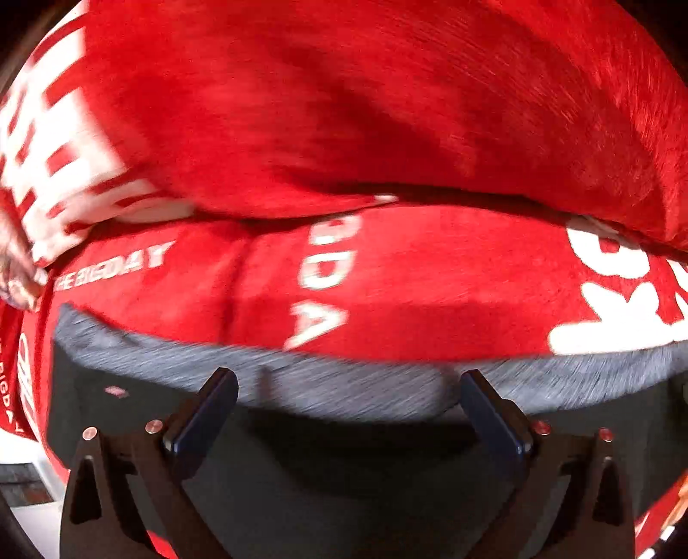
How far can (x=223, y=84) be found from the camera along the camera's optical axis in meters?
0.093

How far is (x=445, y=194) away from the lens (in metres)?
0.168

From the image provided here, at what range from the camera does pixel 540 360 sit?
0.124 meters

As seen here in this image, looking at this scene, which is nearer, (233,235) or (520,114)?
(520,114)

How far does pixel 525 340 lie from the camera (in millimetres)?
135

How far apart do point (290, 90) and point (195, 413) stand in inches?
5.39

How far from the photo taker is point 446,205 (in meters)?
0.167

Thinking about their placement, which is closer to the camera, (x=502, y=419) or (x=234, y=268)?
(x=502, y=419)

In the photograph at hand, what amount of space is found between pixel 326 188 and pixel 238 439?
0.167m

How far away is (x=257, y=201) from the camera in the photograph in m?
0.175

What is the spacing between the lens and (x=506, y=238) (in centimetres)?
15.5

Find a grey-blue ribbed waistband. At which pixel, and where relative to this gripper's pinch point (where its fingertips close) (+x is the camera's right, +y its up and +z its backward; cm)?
[344, 387], offset (-0.1, -1.7, -0.8)

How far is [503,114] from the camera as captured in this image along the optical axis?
0.082 meters

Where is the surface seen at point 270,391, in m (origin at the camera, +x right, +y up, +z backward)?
(-0.044, -0.057, -0.141)

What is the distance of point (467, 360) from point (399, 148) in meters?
0.120

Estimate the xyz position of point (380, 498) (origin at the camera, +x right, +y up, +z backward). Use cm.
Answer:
(1.7, -10.3, -10.2)

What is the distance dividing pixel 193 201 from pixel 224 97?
7.9 cm

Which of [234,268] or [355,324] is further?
[234,268]
